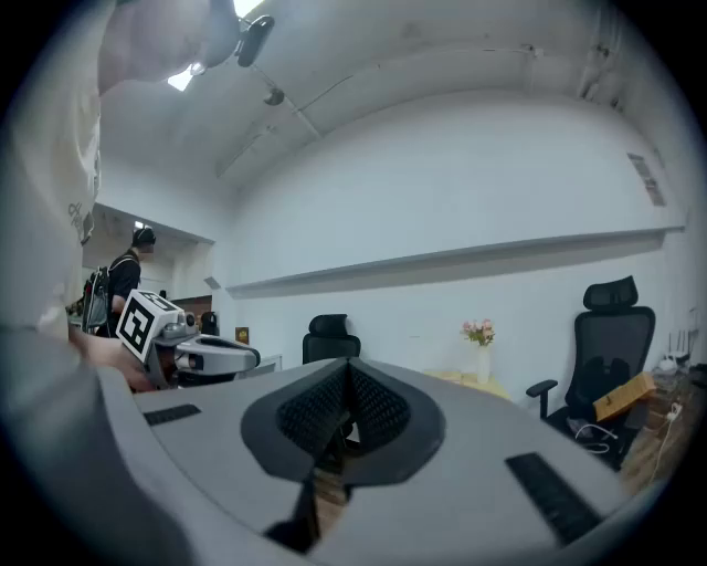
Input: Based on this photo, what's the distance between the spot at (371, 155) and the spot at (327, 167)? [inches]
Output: Best guess: 18.1 in.
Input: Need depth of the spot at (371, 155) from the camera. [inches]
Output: Somewhere near 49.1 in.
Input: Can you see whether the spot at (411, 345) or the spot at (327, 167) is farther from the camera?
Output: It would be the spot at (327, 167).
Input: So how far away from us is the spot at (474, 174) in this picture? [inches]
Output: Estimated at 33.9 in.
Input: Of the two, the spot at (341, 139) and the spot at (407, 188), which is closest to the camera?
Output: The spot at (407, 188) is closer.
